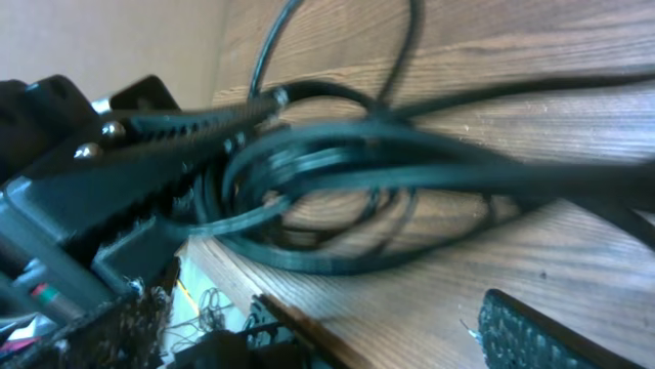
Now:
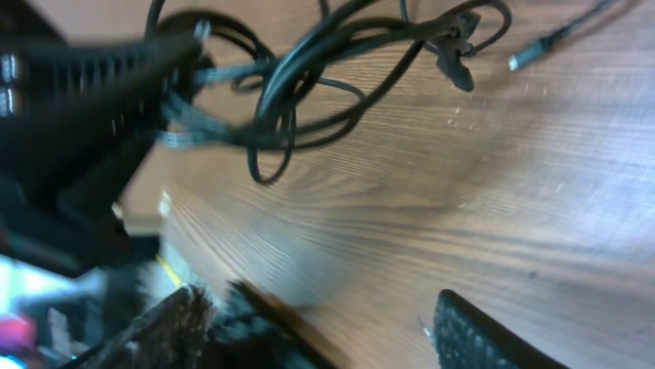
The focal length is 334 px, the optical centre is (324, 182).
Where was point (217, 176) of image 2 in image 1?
hidden
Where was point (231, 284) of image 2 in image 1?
[256, 298]
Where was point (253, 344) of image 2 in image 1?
[279, 353]
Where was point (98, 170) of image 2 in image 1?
moved
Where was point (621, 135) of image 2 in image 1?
[616, 145]
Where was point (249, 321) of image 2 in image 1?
[272, 331]
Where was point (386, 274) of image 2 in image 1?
[405, 281]
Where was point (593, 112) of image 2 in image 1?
[589, 125]
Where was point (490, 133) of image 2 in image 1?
[498, 147]
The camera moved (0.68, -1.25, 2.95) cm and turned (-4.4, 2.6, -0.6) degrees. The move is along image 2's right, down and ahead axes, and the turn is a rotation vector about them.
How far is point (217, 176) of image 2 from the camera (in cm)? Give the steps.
Match in image 1: hidden, so can't triangulate
Estimated depth ≈ 61.4 cm
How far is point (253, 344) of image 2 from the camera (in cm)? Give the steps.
Match in image 1: (279, 353)
Lens distortion: small
Without the rotation = (279, 353) rotated by (4.4, -2.6, 0.6) degrees = (264, 322)
Disparity in y = 322 - 344 = -22 px
Pixels from centre = 322 - 182 = 140 px
Depth = (focal length * move down - pixels from centre * move ahead) / disparity = (334 * (-1.25) - 140 * 2.95) / (-22) = (-417.5 - 413) / (-22) = -830.5 / (-22) = 37.8 cm
